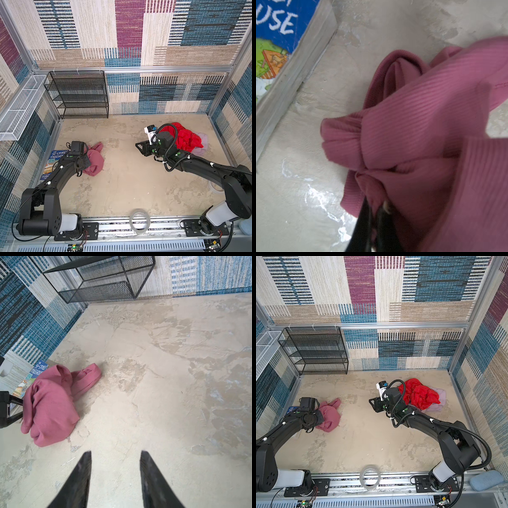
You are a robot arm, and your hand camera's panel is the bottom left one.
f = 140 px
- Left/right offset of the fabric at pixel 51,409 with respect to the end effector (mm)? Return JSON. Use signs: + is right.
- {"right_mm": -134}
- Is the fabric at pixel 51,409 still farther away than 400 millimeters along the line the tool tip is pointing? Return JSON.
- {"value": false}
